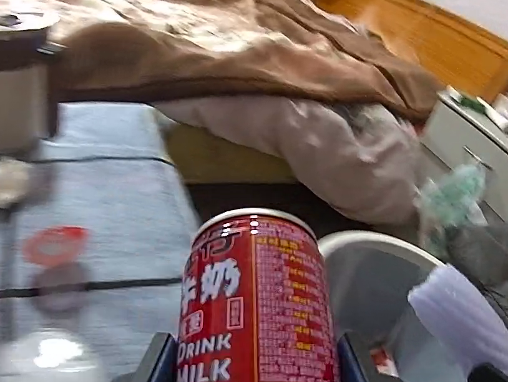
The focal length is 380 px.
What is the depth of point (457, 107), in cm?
86.6
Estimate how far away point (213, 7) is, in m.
1.678
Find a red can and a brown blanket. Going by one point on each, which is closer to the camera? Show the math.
Red can: pixel (260, 349), depth ~ 9.6 cm
Brown blanket: pixel (197, 50), depth ~ 78.0 cm
Comparison: 9.6 < 78.0
Closer: red can
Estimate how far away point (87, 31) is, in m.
0.636
